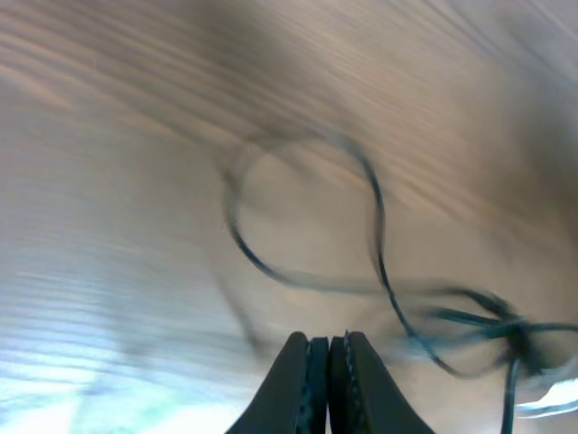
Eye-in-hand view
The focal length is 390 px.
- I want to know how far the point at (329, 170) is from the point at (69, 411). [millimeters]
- About 259 mm.
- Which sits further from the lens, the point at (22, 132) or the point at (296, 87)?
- The point at (296, 87).
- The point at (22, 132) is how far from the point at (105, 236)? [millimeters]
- About 84 mm.
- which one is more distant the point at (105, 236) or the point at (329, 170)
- The point at (329, 170).
